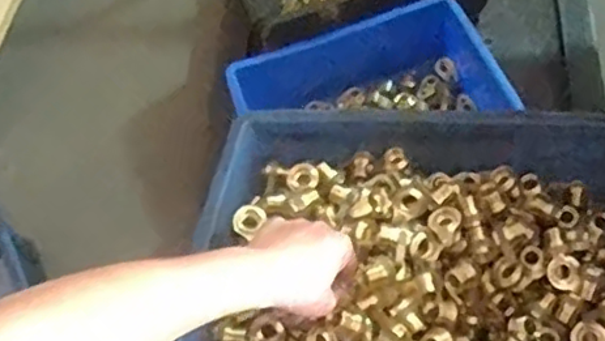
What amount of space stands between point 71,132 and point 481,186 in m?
0.890

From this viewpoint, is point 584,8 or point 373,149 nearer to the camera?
point 373,149

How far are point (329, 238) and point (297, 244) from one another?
0.036 metres

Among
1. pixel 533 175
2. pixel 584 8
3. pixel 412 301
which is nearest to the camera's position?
pixel 412 301

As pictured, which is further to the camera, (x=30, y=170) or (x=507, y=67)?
(x=30, y=170)

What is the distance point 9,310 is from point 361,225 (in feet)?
1.158

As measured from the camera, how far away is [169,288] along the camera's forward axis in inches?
18.77

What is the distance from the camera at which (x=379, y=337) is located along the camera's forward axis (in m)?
0.647

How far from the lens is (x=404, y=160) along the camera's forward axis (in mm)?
745

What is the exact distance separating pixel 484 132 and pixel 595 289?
0.605 feet

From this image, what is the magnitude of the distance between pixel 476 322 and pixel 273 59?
488mm

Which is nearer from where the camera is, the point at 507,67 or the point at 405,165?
the point at 405,165

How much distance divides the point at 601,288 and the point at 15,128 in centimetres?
108.1

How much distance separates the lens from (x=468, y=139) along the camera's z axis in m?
0.741

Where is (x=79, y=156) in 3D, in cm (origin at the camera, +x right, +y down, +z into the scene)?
(-39.3, -2.8, 137.4)

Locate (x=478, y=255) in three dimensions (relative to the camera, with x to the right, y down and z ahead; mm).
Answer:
(165, 79, 680)

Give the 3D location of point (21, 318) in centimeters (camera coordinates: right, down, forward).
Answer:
(-14.2, 7.5, 40.5)

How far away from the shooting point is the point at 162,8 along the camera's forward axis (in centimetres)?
148.6

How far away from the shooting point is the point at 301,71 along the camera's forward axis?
106.5cm

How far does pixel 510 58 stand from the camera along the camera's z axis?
1129 mm

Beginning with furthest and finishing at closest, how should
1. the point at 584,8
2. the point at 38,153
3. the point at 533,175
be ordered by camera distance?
the point at 38,153 → the point at 584,8 → the point at 533,175

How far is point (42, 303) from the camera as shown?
41.4 centimetres

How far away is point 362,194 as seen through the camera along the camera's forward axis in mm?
699
